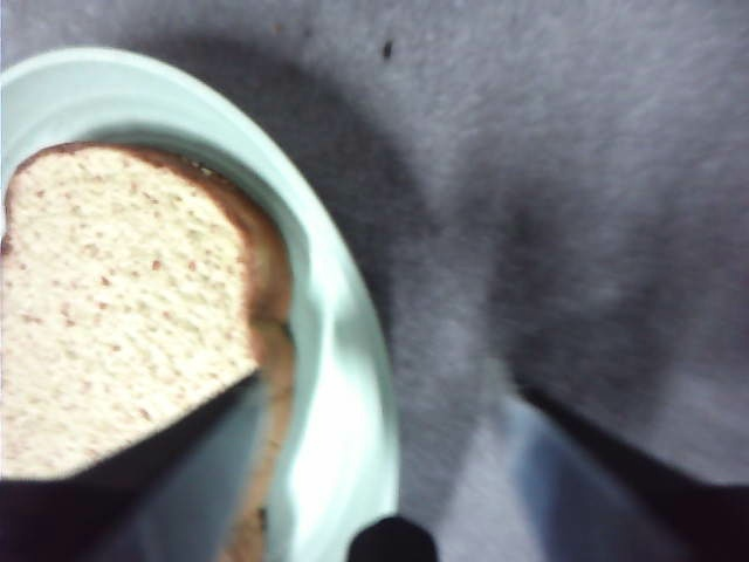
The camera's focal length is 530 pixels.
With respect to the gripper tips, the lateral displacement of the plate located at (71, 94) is 8.8 centimeters to the left.
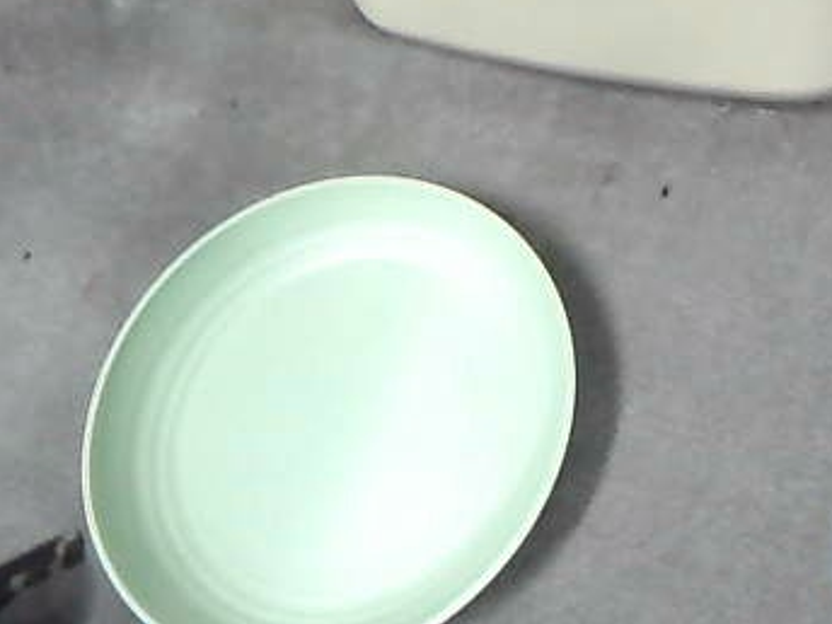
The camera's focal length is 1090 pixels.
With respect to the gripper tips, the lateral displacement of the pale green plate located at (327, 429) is 5.8 centimeters to the left.
